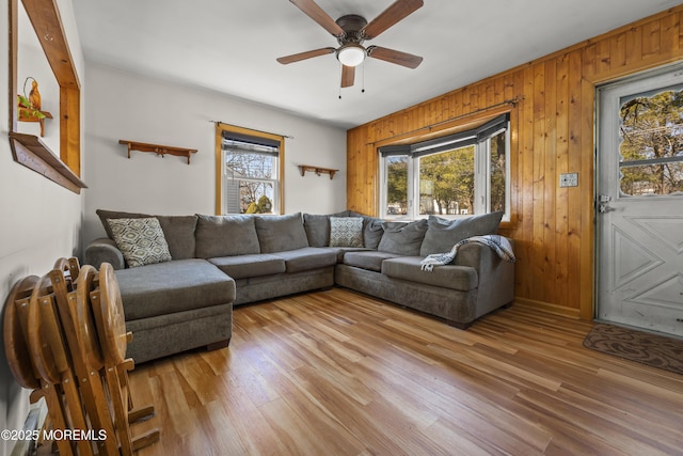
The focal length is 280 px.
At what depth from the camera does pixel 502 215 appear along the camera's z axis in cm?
290

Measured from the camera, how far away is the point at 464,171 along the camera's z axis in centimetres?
369

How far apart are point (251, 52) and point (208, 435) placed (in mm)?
2975

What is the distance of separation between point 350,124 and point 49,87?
365 cm

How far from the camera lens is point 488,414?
1326 millimetres

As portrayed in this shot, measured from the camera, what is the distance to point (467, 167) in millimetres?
3652

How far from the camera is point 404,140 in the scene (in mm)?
4227

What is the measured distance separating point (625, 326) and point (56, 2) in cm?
459

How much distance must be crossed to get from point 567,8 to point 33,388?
366 cm

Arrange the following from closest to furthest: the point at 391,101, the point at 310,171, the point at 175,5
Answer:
the point at 175,5
the point at 391,101
the point at 310,171

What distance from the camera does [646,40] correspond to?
225cm

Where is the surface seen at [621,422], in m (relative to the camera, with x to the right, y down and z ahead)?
(1.27, 0.88, 1.27)

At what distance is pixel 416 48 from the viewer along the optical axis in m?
2.62

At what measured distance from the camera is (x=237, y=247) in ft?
11.1

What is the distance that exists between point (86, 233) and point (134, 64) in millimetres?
1816

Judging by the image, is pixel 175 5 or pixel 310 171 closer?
pixel 175 5

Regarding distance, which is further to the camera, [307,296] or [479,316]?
[307,296]

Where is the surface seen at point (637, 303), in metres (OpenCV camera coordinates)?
(2.53, 0.65, 2.39)

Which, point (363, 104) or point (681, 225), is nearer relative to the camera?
point (681, 225)

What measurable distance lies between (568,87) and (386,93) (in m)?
1.87

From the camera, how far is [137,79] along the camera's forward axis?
3.13 meters

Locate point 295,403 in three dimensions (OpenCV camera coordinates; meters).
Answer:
(-0.23, 0.88, 1.41)

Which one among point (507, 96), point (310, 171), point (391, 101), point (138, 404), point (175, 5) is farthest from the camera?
point (310, 171)
